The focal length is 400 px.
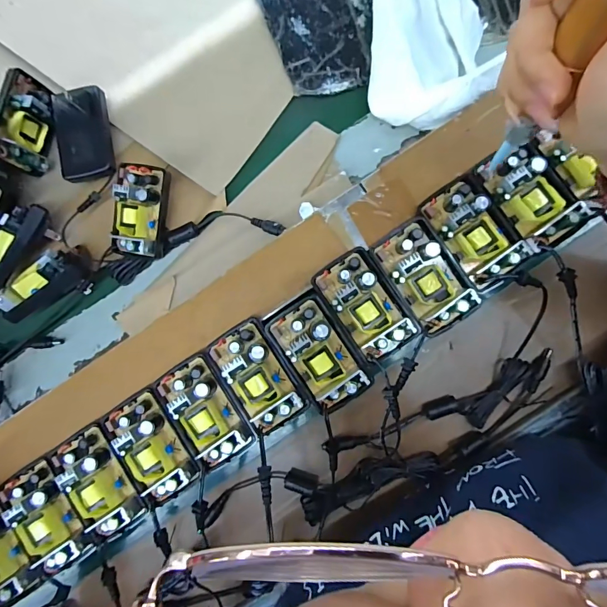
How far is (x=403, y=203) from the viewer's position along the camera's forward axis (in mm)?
312

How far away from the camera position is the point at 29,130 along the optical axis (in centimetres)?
35.5

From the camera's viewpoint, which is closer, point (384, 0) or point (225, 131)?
point (384, 0)

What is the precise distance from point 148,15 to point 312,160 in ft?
0.727

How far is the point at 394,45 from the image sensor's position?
1.124 feet

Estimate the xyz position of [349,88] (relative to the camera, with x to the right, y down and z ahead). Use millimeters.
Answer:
(43, -201, 370)

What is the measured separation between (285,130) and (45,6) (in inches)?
10.43

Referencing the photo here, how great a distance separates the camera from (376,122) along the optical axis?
0.369m

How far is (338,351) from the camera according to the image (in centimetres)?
29.9

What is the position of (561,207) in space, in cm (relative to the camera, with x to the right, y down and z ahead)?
(18.6, -6.9, 28.6)

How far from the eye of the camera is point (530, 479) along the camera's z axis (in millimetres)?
266

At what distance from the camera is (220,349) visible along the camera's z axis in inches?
12.02

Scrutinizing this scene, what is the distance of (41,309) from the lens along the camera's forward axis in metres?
0.360

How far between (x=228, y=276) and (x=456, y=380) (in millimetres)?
217

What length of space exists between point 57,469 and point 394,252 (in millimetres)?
303

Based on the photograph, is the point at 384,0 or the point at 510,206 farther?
the point at 384,0

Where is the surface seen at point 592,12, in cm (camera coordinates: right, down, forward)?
(11.5, -11.5, 15.7)

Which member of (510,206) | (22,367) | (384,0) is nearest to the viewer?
(510,206)

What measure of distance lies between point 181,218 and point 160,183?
38 millimetres

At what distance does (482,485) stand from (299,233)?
22.8 centimetres

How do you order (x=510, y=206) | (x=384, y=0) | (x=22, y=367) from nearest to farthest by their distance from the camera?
(x=510, y=206) → (x=384, y=0) → (x=22, y=367)

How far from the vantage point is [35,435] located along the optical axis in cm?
33.0
